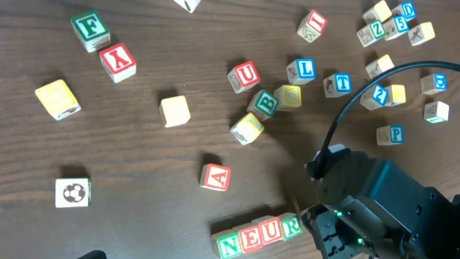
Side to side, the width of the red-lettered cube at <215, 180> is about 3 centimeters.
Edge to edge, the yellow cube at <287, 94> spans 4 centimeters.
